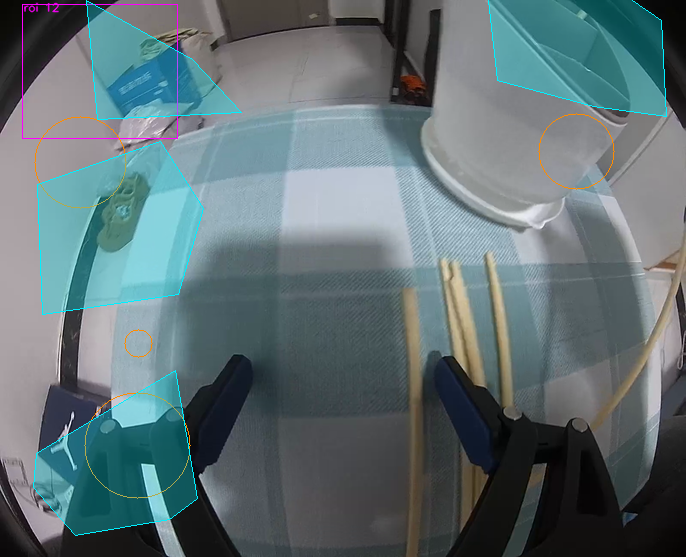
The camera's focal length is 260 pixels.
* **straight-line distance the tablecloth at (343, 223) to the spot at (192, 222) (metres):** 0.097
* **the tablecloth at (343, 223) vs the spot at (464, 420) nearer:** spot at (464, 420)
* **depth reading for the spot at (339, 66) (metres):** 0.924
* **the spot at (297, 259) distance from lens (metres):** 0.135
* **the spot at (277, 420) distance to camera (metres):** 0.108
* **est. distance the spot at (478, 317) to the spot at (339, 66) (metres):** 1.364
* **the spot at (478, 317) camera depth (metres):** 0.122
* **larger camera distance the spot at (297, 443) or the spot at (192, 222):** spot at (192, 222)
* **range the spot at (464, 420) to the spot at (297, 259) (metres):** 0.107
